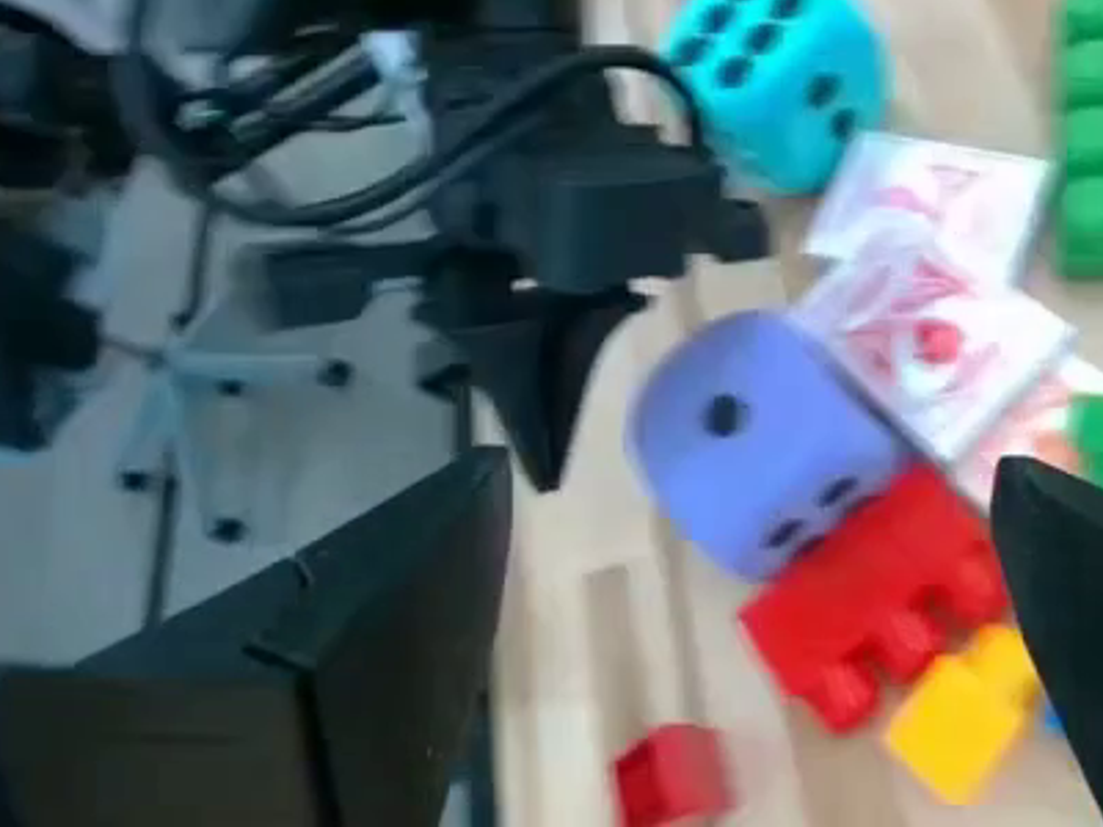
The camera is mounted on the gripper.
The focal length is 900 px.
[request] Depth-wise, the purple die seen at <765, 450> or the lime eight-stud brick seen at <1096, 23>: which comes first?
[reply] Looks like the purple die.
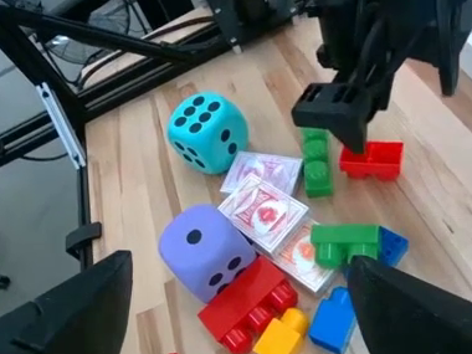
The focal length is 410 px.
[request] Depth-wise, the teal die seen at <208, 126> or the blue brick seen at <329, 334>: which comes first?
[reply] Looks like the blue brick.
